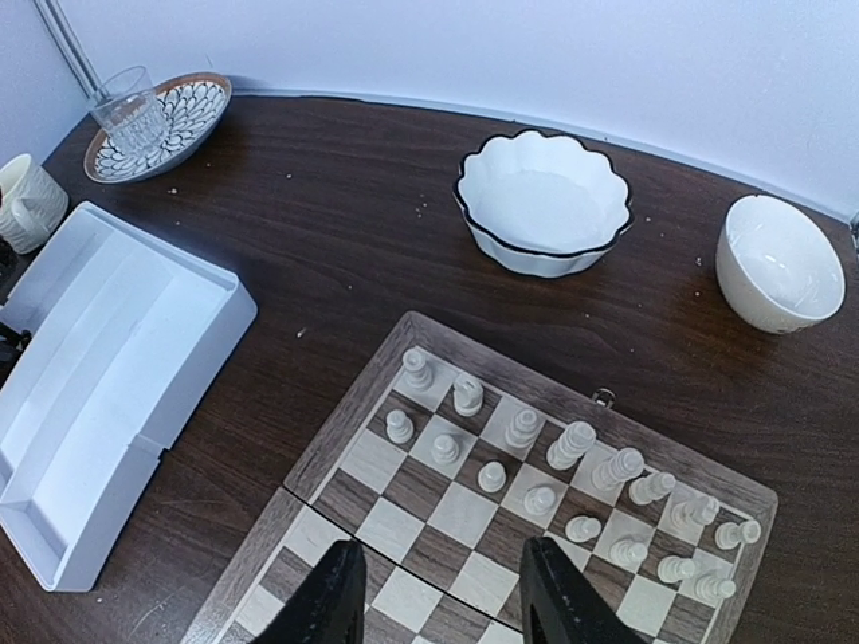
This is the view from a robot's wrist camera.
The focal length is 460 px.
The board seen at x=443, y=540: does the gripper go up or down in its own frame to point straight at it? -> Down.
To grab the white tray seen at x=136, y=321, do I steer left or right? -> Left.
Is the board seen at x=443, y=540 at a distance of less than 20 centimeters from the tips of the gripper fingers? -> Yes.
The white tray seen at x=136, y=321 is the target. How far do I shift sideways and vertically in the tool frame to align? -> 264 millimeters to the left, 51 millimeters down.
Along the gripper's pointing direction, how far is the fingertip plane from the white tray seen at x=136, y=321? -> About 246 millimeters.
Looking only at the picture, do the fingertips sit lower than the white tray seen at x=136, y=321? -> Yes.
